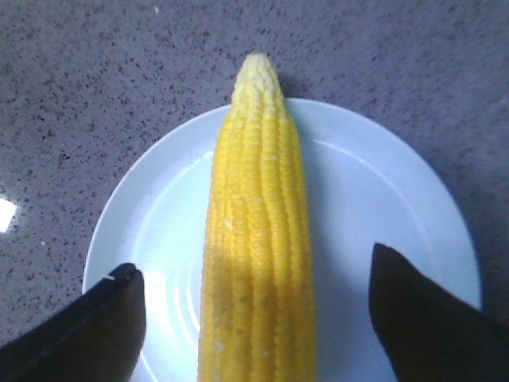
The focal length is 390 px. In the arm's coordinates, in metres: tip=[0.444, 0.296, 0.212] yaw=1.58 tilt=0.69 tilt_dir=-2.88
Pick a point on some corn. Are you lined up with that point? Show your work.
Corn: pixel (258, 239)
Where the gripper would land, going straight down: (282, 293)
Gap right in the image: about -0.008 m
Gap up in the image: about 0.020 m
Image right, in the arm's axes = (cos(yaw), sin(yaw)) = (cos(1.58), sin(1.58)) = (-0.009, 1.000)
Image up, in the arm's axes = (-sin(yaw), cos(yaw)) = (-1.000, -0.009)
Move = gap right * image right + gap up * image up = -0.008 * (-0.009, 1.000) + 0.020 * (-1.000, -0.009) = (-0.020, -0.008) m
Target = tip + move = (0.444, 0.296) + (-0.020, -0.008) = (0.424, 0.288) m
Length of the move = sqrt((-0.020)^2 + (-0.008)^2) = 0.022 m
Lined up (within 0.02 m)? 0.022 >= 0.02, so no
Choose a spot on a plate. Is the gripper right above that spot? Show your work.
Plate: pixel (374, 183)
Where the gripper would land, going straight down: (282, 293)
Gap right in the image: about 0.042 m
Gap up in the image: about 0.053 m
Image right, in the arm's axes = (cos(yaw), sin(yaw)) = (cos(1.58), sin(1.58)) = (-0.009, 1.000)
Image up, in the arm's axes = (-sin(yaw), cos(yaw)) = (-1.000, -0.009)
Move = gap right * image right + gap up * image up = 0.042 * (-0.009, 1.000) + 0.053 * (-1.000, -0.009) = (-0.053, 0.042) m
Target = tip + move = (0.444, 0.296) + (-0.053, 0.042) = (0.391, 0.338) m
Length of the move = sqrt((-0.053)^2 + 0.042^2) = 0.068 m
Lined up (within 0.02 m)? 0.068 >= 0.02, so no
